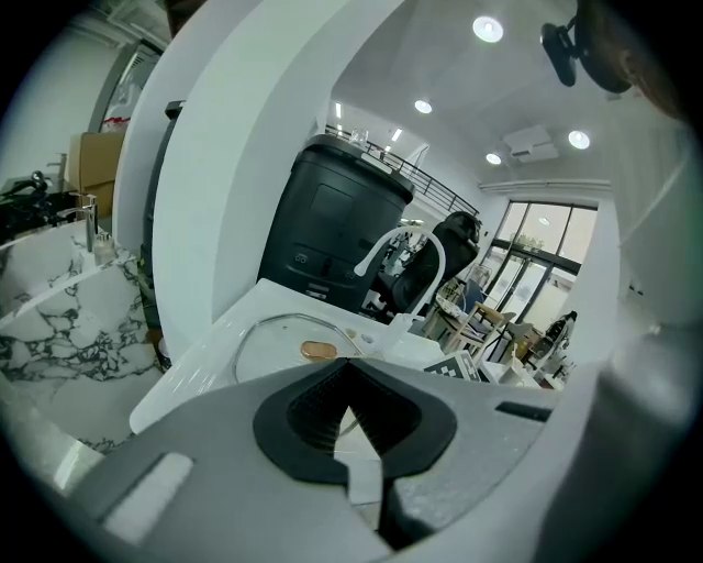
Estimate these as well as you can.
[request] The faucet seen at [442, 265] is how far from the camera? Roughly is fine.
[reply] 0.41 m
